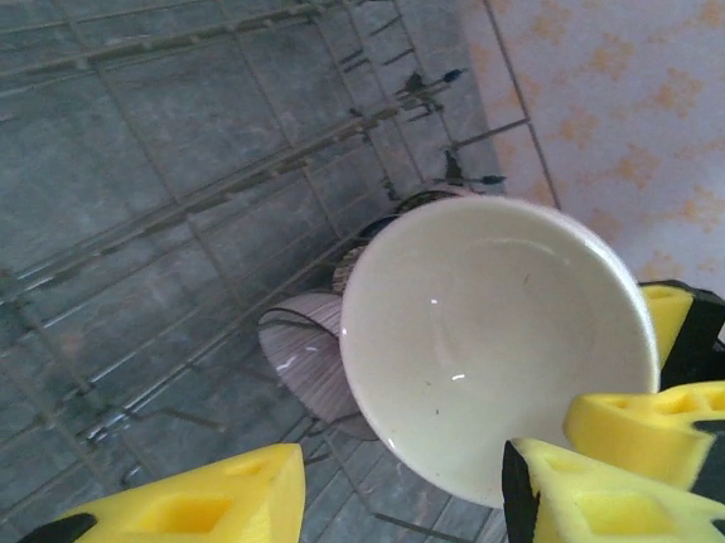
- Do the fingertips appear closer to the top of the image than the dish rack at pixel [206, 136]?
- No.
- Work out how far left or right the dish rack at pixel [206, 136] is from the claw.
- Looks like 15.5 centimeters left.
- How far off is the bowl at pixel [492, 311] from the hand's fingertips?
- Something like 9.3 centimeters.
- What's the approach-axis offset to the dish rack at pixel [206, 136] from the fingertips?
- Still 32.4 centimeters.
